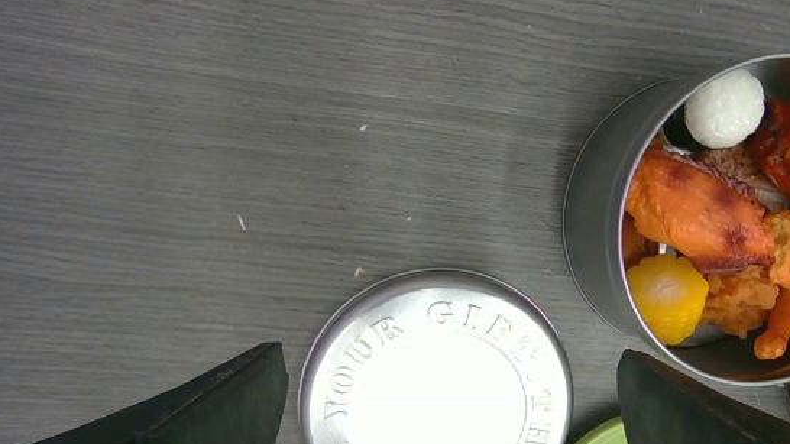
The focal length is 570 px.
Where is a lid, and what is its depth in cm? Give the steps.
Location: (434, 395)
Edges: (307, 443), (564, 357)
Span in the image = √((564 − 307)² + (443 − 357)²) = 271 px
Actual span ≈ 12.9 cm
Distance from the camera = focal length × actual span ÷ span in the image = 570 × 12.9 ÷ 271 = 27.1 cm
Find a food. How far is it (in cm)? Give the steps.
Location: (669, 289)
Edges: (646, 258), (694, 329)
Span in the image = √((694 − 646)² + (329 − 258)²) = 86 px
Actual span ≈ 3.7 cm
Distance from the camera = focal length × actual span ÷ span in the image = 570 × 3.7 ÷ 86 = 24.5 cm
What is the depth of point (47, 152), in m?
0.235
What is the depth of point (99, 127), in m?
0.236
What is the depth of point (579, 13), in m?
0.257
